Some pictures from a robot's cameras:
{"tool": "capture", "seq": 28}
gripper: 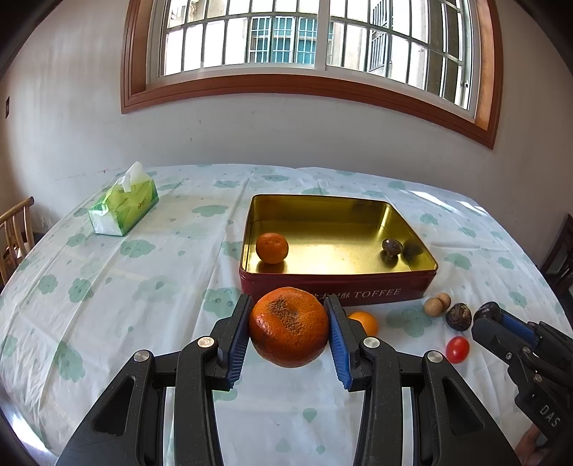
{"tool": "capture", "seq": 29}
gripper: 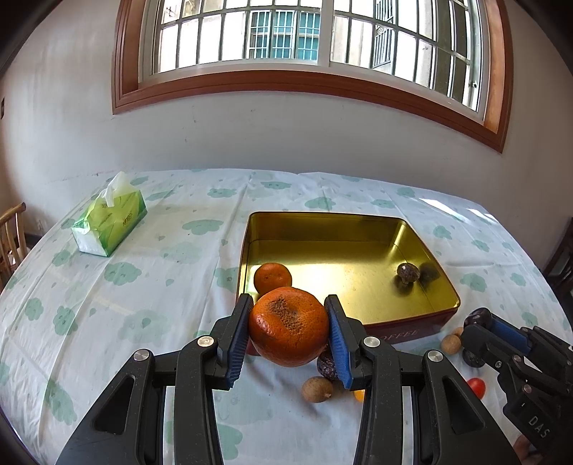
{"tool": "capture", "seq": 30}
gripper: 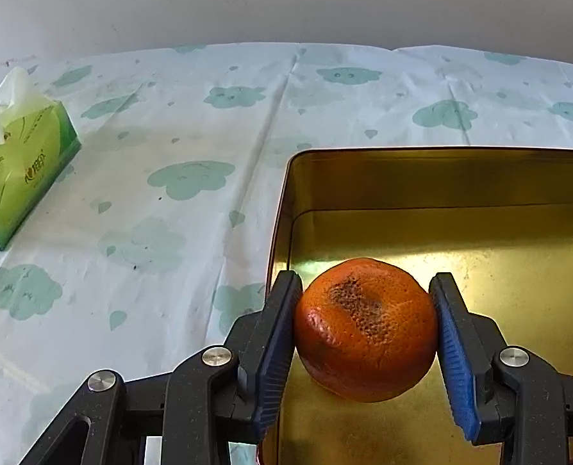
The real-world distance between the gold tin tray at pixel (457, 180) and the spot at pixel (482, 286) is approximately 6.8 cm.
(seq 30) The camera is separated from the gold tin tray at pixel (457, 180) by 22.4 cm.
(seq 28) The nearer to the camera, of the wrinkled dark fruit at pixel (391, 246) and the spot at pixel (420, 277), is the spot at pixel (420, 277).
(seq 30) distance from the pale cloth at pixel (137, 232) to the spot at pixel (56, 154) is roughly 13.0 cm
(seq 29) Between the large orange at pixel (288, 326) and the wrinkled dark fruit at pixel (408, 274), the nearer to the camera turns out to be the large orange.
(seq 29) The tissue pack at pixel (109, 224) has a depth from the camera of 26.3 cm.
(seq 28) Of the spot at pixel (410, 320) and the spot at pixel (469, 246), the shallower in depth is the spot at pixel (410, 320).
